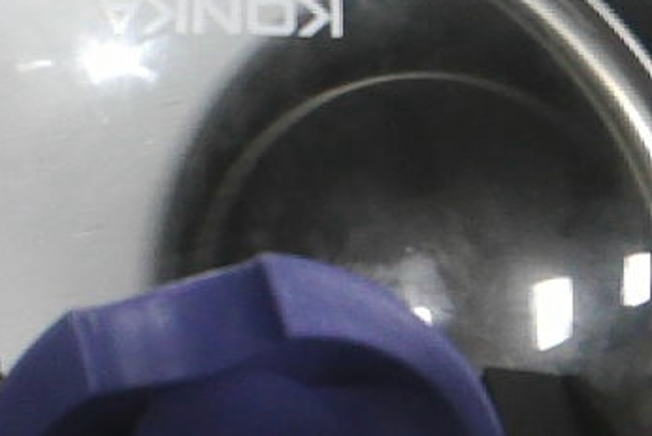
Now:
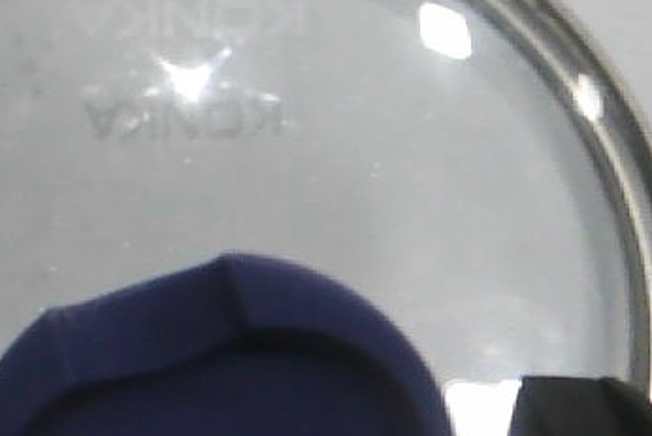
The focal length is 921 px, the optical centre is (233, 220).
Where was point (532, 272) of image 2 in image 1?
out of view
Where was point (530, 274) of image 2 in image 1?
out of view
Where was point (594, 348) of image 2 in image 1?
out of view
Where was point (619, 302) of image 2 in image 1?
out of view
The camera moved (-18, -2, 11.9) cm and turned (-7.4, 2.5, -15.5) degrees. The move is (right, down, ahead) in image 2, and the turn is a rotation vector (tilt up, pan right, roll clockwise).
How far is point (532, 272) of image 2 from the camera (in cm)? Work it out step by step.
Same point in image 1: out of view, so can't triangulate
Estimated depth ≈ 17.1 cm
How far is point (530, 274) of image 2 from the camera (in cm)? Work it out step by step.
Same point in image 1: out of view, so can't triangulate
Estimated depth ≈ 17.1 cm
